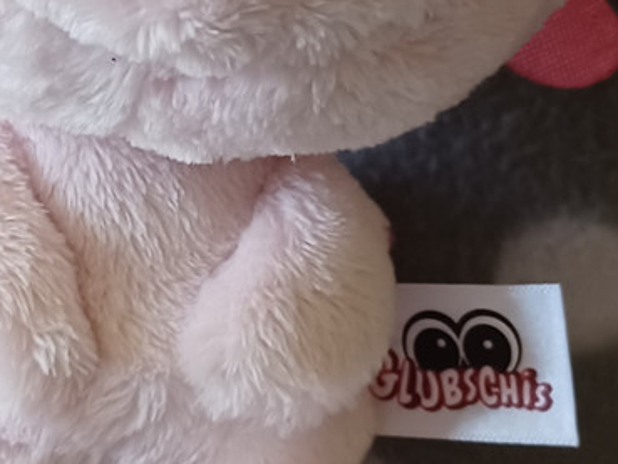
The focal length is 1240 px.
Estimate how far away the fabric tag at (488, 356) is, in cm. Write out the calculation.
Edge pixels: (372, 389), (574, 389)
Real size ≈ 2.8 cm
Apparent size = 574 − 372 = 202 px
Distance = focal length × real size / apparent size = 1240 × 2.8 / 202 = 17.2 cm
